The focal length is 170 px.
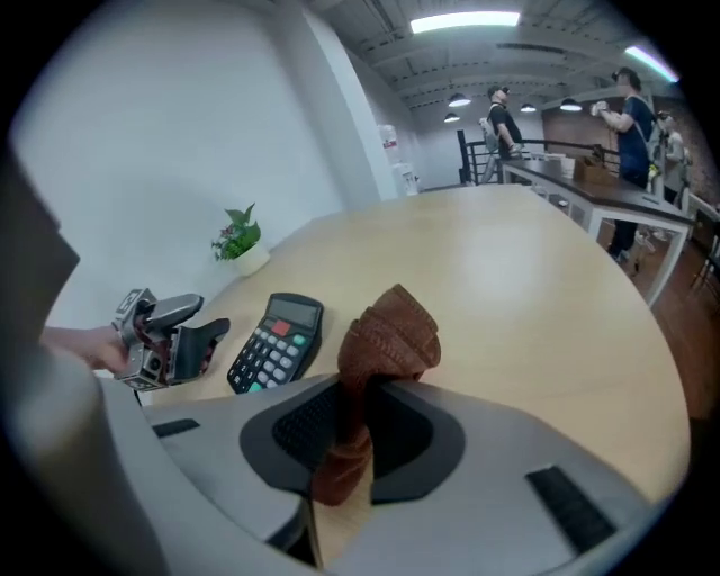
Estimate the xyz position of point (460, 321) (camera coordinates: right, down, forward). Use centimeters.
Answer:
(11.3, 3.9, 17.0)

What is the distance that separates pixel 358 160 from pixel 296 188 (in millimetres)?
540

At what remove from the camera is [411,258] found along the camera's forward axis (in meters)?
0.29

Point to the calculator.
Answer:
[275,343]

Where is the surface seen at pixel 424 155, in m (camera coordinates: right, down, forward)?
(2.163, -4.319, 4.588)

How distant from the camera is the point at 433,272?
0.804 ft

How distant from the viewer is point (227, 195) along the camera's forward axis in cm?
53.6

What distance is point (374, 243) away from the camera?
0.39 m

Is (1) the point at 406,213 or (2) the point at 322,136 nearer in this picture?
(1) the point at 406,213

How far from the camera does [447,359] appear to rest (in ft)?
0.48

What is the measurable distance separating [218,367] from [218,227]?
1.819 feet

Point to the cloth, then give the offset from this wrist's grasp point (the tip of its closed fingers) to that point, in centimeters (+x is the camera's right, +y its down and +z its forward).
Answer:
(388, 339), offset (2.3, -2.4, -1.6)

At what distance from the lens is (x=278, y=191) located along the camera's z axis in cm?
74.7

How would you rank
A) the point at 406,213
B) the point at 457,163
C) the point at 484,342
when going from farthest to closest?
1. the point at 457,163
2. the point at 406,213
3. the point at 484,342

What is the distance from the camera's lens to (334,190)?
44.46 inches

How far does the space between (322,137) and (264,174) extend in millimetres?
644

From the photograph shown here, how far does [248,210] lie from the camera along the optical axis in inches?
19.20

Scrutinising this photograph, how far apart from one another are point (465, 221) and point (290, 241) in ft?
2.13

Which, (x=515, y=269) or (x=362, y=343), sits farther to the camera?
(x=515, y=269)
